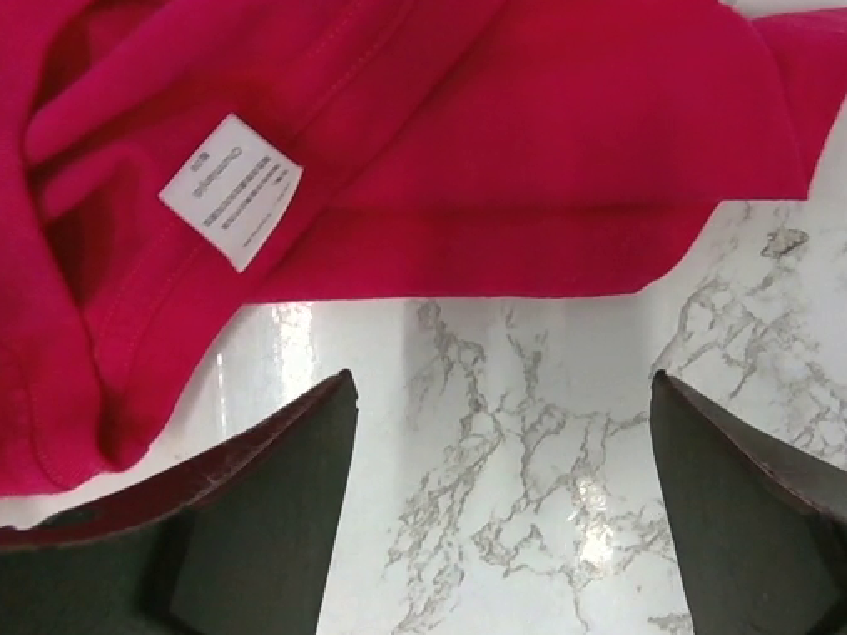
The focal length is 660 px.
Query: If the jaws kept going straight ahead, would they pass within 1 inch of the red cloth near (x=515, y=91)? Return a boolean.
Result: False
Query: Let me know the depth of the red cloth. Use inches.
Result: 6
